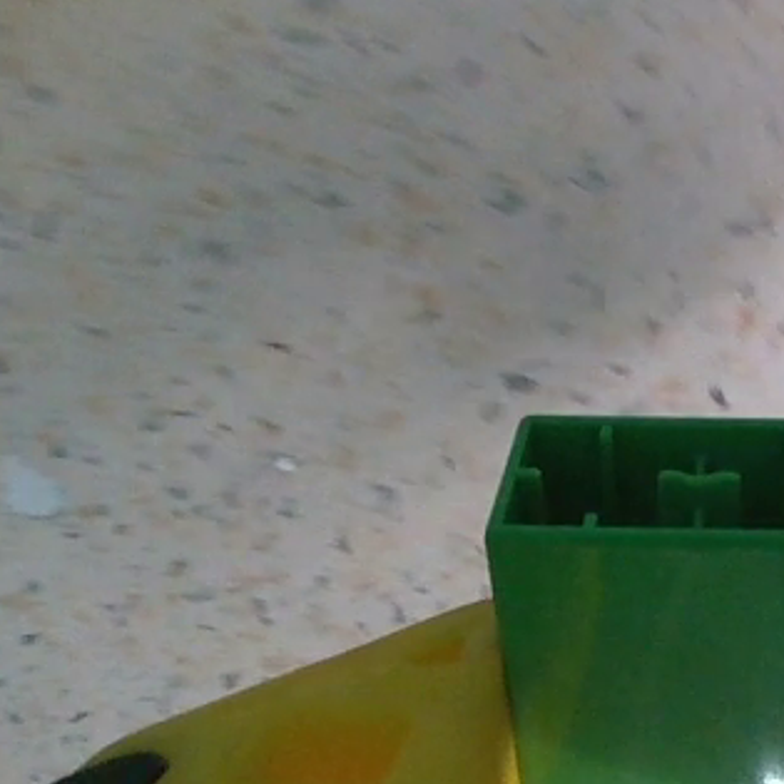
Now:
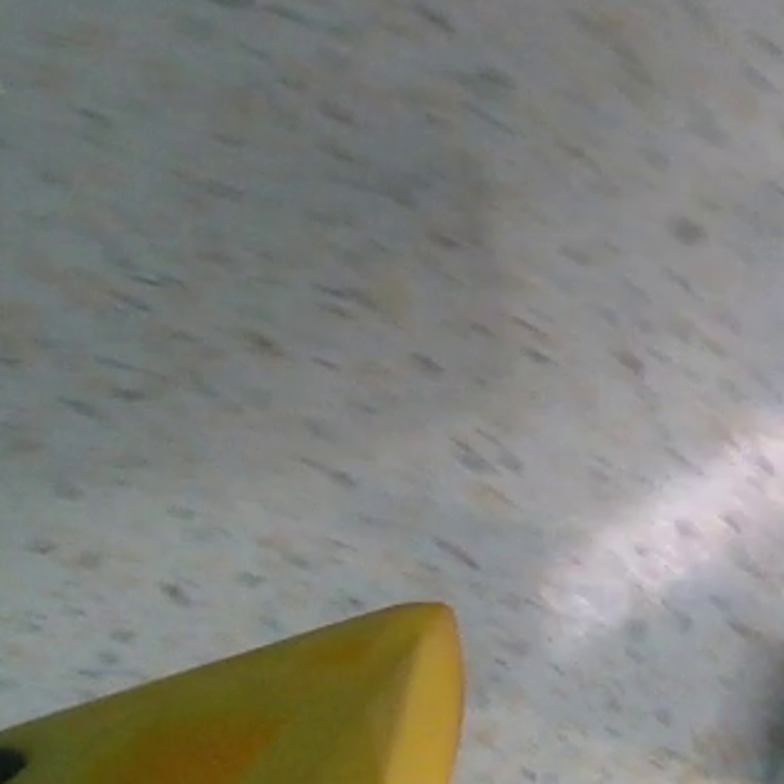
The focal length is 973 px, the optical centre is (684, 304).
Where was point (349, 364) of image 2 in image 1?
hidden
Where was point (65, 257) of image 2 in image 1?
[346, 614]
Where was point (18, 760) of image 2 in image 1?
on the gripper
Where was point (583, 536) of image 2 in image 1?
out of view
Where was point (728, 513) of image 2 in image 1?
out of view
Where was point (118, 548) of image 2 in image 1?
out of view
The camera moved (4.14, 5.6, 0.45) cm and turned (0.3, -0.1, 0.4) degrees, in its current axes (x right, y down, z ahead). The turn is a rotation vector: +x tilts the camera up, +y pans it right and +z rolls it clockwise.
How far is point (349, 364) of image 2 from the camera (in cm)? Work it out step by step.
Same point in image 1: hidden, so can't triangulate
Depth by eye ≈ 15.2 cm
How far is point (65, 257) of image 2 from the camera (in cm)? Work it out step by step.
Same point in image 1: (346, 614)
Lens distortion: small
Without the rotation = (346, 614) rotated by (-0.3, 0.1, -0.4) degrees = (350, 622)
Parallax in y = 622 − 257 = 365 px
Pixels from centre = 622 − 304 = 318 px
Depth = (focal length × move down − pixels from centre × move ahead) / parallax = (973 × 5.6 − 318 × 0.45) / 365 = (5448.8 − 143.1) / 365 = 5305.7 / 365 = 14.5 cm
